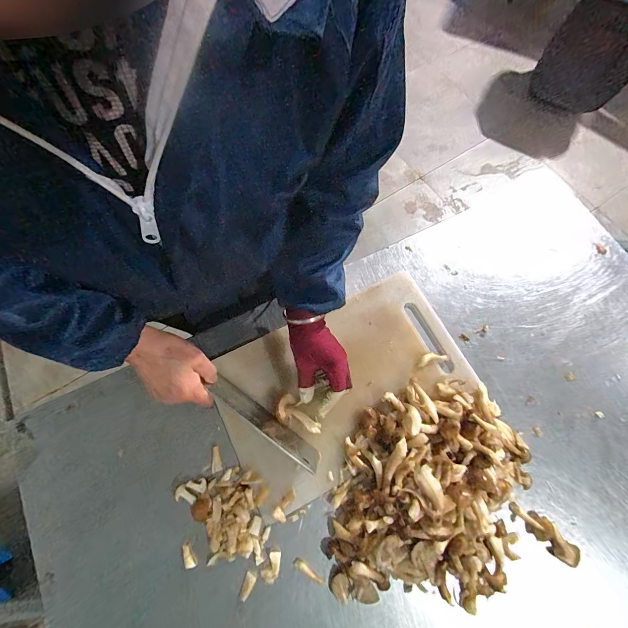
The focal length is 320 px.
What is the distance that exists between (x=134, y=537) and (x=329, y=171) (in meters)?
0.539

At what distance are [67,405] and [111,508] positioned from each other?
6.69 inches

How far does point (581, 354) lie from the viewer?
550mm

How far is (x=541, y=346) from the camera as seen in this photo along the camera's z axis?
0.552 meters

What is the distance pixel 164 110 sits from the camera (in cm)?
15.2

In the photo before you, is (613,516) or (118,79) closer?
(118,79)

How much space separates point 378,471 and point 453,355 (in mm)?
225

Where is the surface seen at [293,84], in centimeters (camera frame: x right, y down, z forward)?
(-1.8, -19.6, 27.3)

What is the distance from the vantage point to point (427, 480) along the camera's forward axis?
0.406m

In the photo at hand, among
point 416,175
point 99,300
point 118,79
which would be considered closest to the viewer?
point 118,79

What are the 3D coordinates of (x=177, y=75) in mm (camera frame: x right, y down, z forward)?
(-60, -106, 142)

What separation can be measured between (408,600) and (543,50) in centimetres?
251.3

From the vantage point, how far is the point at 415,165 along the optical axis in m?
1.635

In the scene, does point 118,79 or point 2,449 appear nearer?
point 118,79

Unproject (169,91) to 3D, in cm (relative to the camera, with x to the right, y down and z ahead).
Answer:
(-6.6, -10.2, 14.7)

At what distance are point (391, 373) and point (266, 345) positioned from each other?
0.208 m

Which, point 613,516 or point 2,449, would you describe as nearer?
point 613,516

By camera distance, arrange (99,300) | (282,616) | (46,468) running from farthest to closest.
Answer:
(46,468) > (282,616) > (99,300)

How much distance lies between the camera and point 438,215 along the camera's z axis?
1.436 meters

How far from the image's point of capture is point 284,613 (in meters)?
0.413

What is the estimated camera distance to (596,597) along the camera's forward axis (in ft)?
1.417

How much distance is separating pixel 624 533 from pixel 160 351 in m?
0.682

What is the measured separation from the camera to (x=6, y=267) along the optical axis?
0.283 metres
